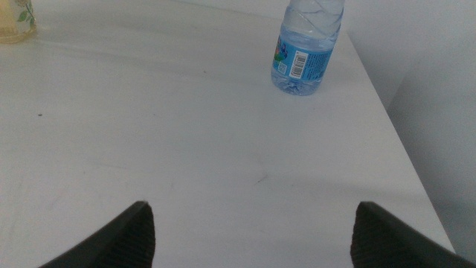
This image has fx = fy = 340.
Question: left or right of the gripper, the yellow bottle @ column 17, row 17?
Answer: Looks like left.

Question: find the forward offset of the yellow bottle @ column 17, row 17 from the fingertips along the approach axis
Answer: Around 31.2 cm to go.

